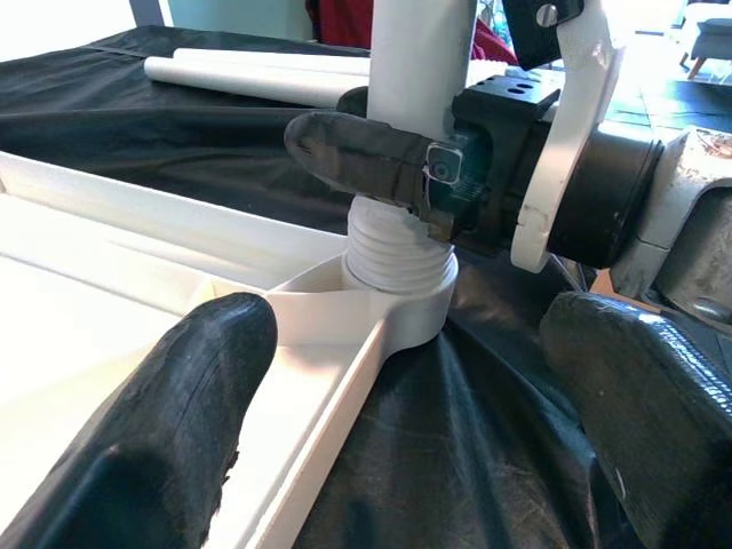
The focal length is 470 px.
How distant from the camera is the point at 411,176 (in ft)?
0.50

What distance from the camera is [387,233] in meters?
0.19

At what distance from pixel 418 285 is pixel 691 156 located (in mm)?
112

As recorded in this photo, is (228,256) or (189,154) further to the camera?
(189,154)

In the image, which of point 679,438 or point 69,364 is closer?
point 679,438

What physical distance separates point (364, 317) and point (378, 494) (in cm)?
7.4

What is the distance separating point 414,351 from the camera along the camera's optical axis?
22.5 cm

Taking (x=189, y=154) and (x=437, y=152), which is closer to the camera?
(x=437, y=152)

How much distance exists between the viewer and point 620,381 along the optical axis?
2.98 inches

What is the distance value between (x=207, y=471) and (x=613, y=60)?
0.434ft

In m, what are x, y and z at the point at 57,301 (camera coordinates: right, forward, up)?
(-0.165, 0.243, -0.013)

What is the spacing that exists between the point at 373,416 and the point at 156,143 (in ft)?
1.23

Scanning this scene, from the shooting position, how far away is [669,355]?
6.8cm

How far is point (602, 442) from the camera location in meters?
0.08

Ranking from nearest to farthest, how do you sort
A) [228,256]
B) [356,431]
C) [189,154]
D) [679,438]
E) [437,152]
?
[679,438] → [437,152] → [356,431] → [228,256] → [189,154]

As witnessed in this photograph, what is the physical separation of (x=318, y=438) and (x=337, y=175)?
93 millimetres

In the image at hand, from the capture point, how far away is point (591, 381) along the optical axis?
0.08 metres

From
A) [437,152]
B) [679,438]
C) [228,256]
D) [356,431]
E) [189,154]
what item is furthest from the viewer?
[189,154]

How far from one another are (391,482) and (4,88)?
641 mm

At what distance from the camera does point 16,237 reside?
274 mm

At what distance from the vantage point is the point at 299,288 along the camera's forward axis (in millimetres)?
213

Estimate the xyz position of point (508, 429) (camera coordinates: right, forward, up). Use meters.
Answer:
(0.057, 0.191, -0.063)

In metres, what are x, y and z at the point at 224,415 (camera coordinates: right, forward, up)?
(-0.023, 0.073, -0.022)
